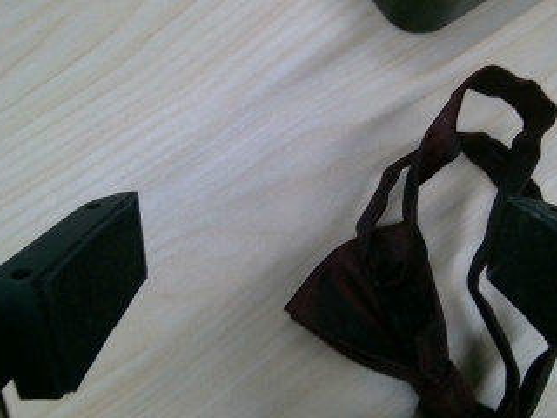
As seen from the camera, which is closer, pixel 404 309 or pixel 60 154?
pixel 404 309

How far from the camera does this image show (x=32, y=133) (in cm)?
16.7

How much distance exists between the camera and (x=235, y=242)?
0.152m

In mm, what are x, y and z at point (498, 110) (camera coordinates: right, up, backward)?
(91, 41, -152)

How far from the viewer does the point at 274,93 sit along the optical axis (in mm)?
161

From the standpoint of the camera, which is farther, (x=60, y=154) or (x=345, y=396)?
(x=60, y=154)

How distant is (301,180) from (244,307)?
0.182 feet

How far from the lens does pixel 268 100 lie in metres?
0.161

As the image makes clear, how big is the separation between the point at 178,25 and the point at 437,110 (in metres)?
0.119

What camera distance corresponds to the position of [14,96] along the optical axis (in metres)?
0.171

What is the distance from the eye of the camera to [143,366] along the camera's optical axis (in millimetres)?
148

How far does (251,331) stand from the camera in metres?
0.146

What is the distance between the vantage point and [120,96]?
16.6 cm

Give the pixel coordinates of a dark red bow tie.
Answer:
(387, 321)

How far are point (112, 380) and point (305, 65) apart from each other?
0.491 ft

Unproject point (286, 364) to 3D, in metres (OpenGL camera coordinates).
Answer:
(0.003, -0.059, -0.144)

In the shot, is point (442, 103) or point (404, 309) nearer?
point (404, 309)

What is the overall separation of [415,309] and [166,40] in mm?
151
